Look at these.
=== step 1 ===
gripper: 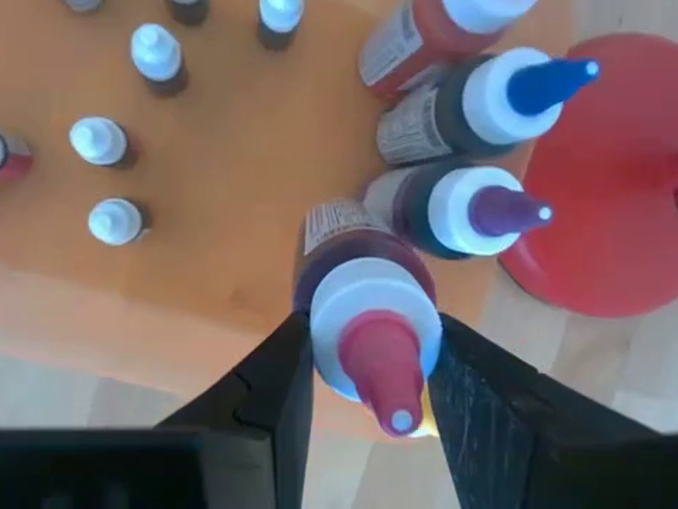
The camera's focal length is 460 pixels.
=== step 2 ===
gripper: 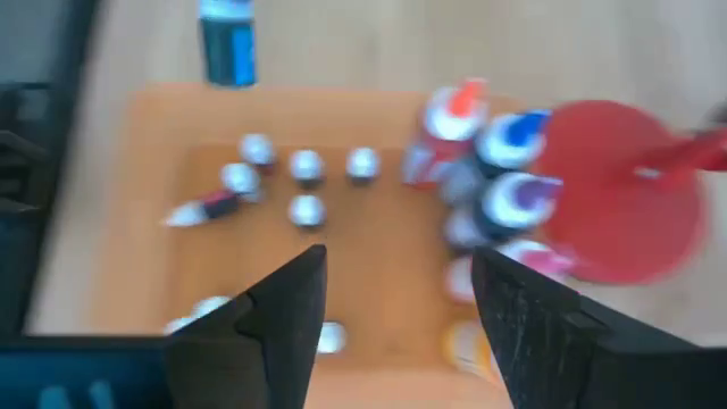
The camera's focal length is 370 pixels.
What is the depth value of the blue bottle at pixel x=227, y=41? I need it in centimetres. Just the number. 12.7
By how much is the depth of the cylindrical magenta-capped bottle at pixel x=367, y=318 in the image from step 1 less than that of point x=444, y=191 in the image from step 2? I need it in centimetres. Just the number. 17.8
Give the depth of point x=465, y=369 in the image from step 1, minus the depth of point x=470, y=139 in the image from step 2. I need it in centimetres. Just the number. -13.2
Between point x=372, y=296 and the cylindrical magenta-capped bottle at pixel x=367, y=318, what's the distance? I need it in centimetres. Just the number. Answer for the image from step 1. 0.5
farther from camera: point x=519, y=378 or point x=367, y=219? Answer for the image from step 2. point x=367, y=219
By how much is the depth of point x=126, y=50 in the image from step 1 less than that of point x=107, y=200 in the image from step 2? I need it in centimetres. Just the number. 7.2
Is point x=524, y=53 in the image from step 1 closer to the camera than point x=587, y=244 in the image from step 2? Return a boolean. true
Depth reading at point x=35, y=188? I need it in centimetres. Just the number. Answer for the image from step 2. 24.8
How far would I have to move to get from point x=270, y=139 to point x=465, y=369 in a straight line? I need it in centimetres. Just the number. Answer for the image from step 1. 16.6
